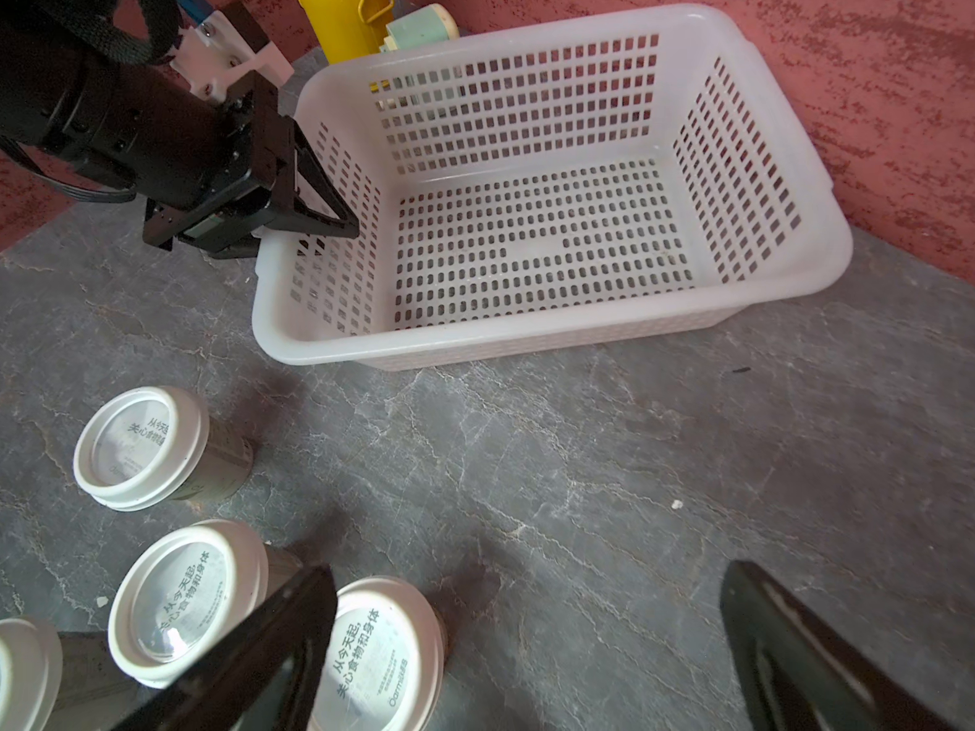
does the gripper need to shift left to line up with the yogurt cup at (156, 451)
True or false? true
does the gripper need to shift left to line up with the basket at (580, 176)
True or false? false
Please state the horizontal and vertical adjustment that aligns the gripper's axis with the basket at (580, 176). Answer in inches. right by 2.1 in / up by 2.0 in
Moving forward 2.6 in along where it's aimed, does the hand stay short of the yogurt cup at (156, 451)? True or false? true
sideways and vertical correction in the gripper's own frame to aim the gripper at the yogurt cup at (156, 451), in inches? left by 9.0 in / down by 3.1 in
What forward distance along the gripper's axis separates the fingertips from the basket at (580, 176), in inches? about 14.5 in
